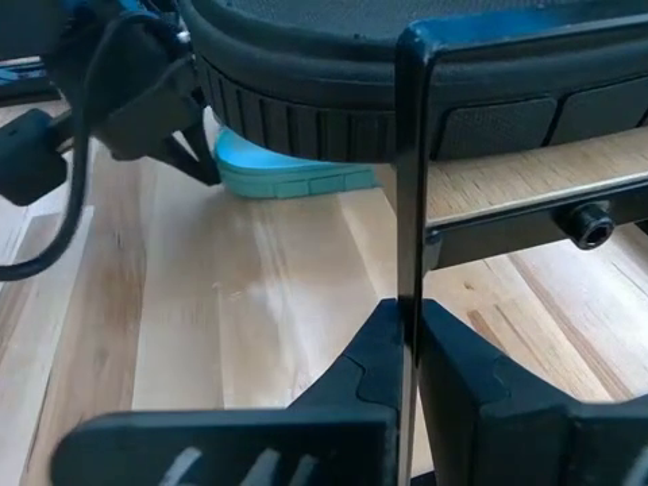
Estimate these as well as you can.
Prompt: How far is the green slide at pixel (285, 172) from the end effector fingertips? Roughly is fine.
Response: about 0.23 metres

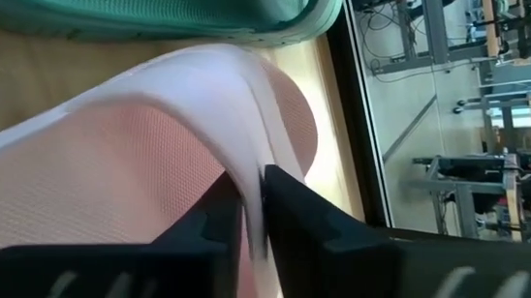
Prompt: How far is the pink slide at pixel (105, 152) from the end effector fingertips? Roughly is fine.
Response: about 0.06 metres

